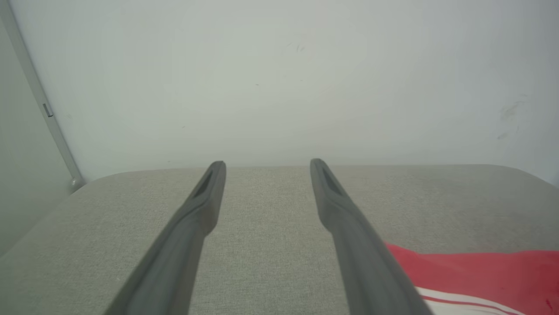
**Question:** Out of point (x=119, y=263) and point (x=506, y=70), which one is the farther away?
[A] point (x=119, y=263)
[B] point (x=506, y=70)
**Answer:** B

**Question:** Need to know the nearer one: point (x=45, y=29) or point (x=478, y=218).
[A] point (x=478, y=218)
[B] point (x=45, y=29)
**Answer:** A

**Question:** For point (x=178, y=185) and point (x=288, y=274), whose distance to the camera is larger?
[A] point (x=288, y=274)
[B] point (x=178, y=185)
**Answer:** B

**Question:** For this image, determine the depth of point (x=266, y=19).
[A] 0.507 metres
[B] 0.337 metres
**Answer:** A

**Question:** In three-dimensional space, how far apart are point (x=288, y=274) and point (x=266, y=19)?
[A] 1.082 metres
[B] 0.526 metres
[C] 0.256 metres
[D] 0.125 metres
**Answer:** B

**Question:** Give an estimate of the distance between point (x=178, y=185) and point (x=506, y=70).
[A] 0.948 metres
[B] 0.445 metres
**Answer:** A

